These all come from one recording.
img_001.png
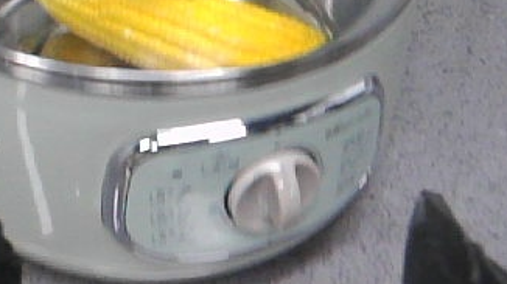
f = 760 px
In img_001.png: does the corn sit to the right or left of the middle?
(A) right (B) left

B

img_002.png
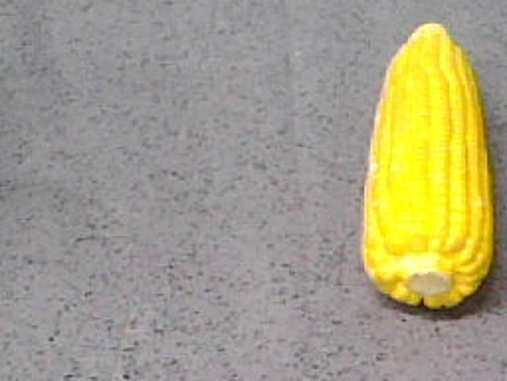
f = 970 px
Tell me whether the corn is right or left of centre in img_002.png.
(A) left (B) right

B

